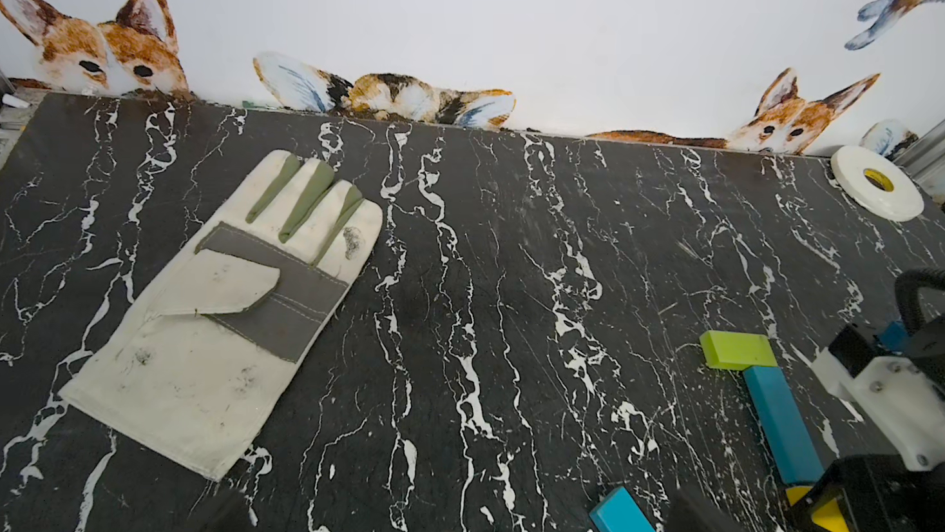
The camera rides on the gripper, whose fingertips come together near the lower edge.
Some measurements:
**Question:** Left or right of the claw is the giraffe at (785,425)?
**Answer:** Hmm, right.

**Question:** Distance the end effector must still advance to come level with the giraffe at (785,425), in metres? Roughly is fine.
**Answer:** About 0.20 m.

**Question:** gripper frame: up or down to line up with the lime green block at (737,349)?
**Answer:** Move the gripper down.

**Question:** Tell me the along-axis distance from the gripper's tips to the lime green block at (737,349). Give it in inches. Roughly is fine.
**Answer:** 10 in in the pointing direction.

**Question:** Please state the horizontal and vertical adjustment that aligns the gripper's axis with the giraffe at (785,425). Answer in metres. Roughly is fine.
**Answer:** Move the gripper 0.27 m right and 0.19 m down.

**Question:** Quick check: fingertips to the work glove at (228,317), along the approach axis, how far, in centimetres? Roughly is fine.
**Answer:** The work glove at (228,317): 22 cm.

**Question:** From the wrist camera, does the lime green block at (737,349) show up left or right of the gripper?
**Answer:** Right, judging by the image.

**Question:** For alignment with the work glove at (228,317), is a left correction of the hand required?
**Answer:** yep

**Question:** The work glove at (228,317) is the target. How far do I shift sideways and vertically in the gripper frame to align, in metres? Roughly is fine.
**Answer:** Shift 0.18 m left and 0.09 m down.

